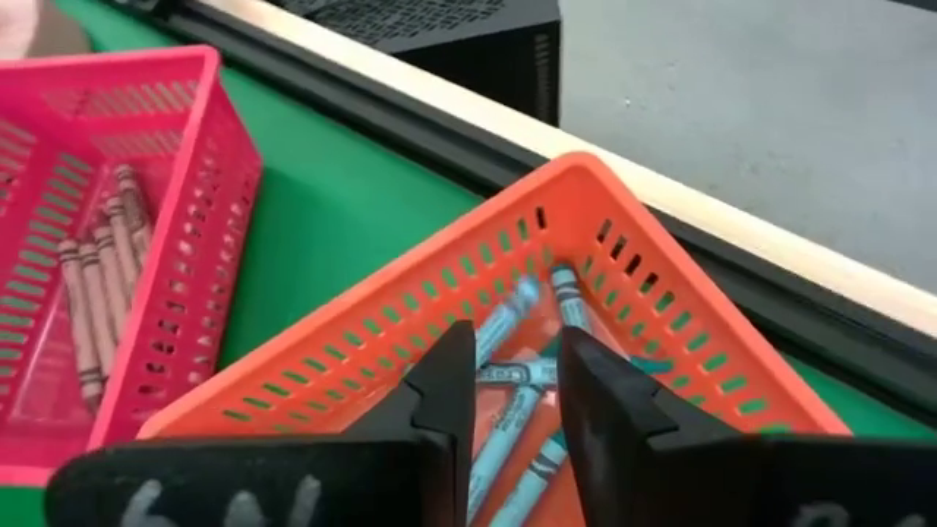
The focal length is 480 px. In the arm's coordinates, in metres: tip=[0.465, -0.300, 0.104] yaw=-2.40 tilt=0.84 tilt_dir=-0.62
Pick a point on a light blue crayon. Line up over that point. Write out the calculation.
Light blue crayon: pixel (545, 466)
Going straight down, the gripper lands at: (543, 395)
Error right in the image: about -0.002 m
Error up in the image: about -0.023 m
Image right, in the arm's axes = (cos(yaw), sin(yaw)) = (cos(-2.40), sin(-2.40)) = (-0.737, -0.675)
Image up, in the arm's axes = (-sin(yaw), cos(yaw)) = (0.675, -0.737)
Move = error right * image right + error up * image up = -0.002 * (-0.737, -0.675) + (-0.023) * (0.675, -0.737) = (-0.014, 0.018) m
Target = tip + move = (0.465, -0.300) + (-0.014, 0.018) = (0.451, -0.282) m
Distance to move = sqrt((-0.014)^2 + 0.018^2) = 0.023 m
Lined up already (within 0.02 m)? 0.023 >= 0.02, so no
